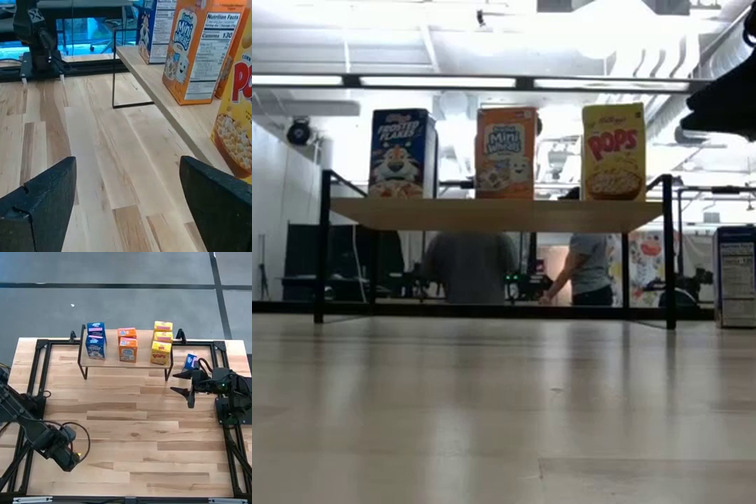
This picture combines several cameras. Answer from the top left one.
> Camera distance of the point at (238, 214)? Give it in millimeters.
roughly 67 mm
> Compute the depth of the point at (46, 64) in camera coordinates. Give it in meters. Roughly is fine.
roughly 0.65 m
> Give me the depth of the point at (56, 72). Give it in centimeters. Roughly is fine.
roughly 66 cm
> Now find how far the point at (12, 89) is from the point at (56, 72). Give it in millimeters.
roughly 135 mm
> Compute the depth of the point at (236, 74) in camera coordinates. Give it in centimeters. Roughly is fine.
roughly 19 cm
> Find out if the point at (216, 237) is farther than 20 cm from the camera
no
